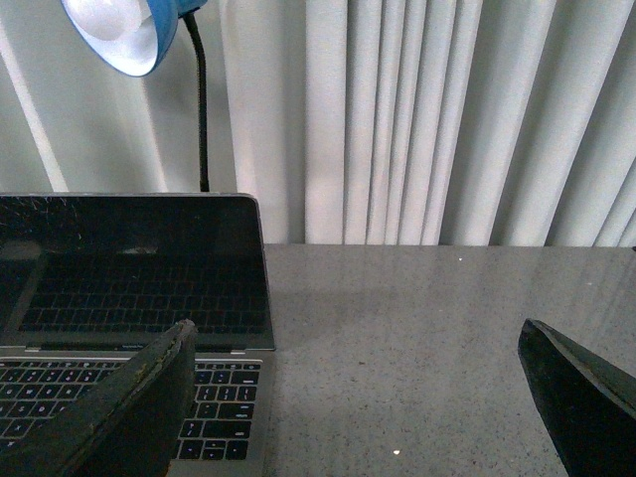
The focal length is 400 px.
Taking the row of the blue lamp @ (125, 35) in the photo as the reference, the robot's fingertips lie below it.
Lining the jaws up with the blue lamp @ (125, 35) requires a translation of 17.9 cm to the left and 5.5 cm up.
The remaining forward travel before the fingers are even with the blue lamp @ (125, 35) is 31.4 cm.
